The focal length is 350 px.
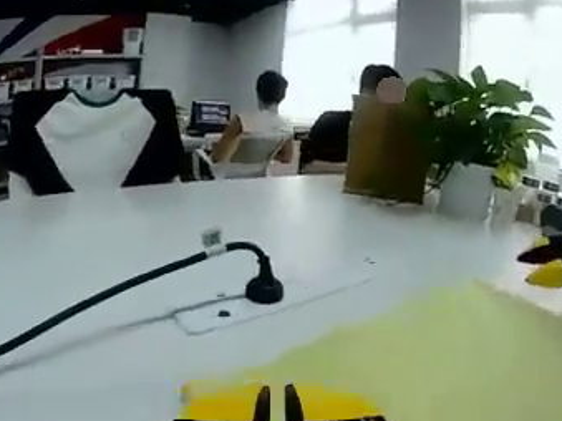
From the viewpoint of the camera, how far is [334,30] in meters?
3.354

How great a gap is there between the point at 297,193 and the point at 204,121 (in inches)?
99.03

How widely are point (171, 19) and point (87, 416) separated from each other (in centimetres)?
547.1

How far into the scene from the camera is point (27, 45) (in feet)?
11.379

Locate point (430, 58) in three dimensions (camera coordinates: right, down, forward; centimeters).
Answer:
(119.0, -123.1, 243.3)

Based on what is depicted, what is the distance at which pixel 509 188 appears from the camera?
0.703 m

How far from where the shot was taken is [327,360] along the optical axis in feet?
0.777

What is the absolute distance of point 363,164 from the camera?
87.6 centimetres

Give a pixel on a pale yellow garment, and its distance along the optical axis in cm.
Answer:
[471, 382], 20.7 cm

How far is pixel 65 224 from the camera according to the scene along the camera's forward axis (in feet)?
1.594

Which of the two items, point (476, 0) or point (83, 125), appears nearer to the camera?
point (83, 125)

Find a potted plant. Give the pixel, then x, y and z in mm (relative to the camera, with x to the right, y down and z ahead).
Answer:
[476,135], at (442, -176, 690)

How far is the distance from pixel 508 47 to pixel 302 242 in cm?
247.5

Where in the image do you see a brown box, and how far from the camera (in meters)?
[388,150], 0.838 meters

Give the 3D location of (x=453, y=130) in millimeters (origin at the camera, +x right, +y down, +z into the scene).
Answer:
(393, -188, 715)

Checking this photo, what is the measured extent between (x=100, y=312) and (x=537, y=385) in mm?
373

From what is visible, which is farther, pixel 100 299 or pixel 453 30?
pixel 453 30

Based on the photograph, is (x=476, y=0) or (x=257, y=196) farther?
(x=476, y=0)

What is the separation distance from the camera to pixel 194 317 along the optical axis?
28.2 cm

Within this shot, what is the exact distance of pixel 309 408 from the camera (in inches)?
3.34

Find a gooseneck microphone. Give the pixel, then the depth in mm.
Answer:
(266,284), 321 mm
